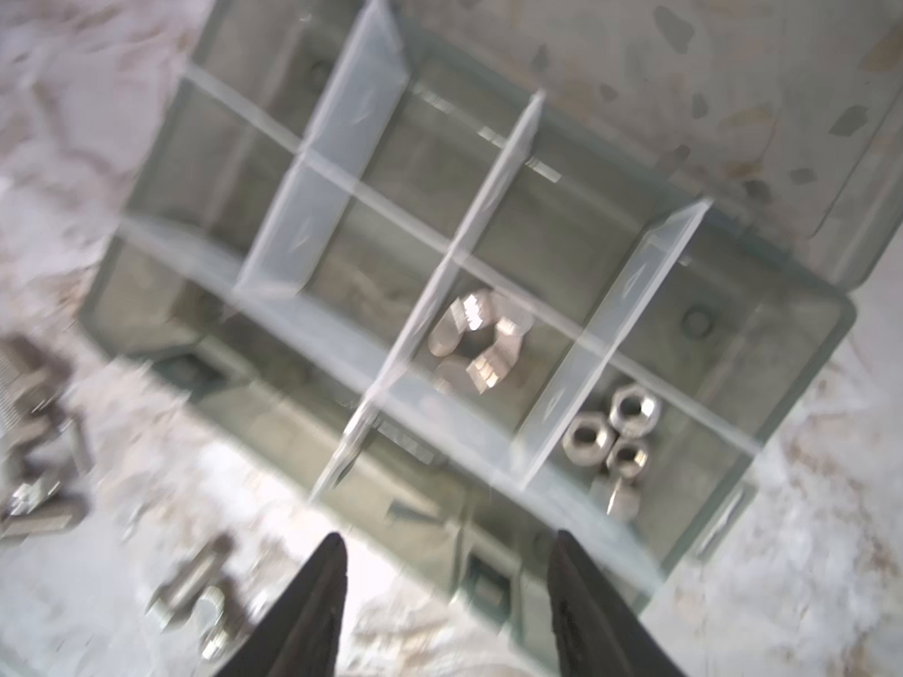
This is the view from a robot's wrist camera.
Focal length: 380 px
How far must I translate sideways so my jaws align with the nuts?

It comes to 7.5 cm to the right.

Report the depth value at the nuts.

Estimated at 19.9 cm.

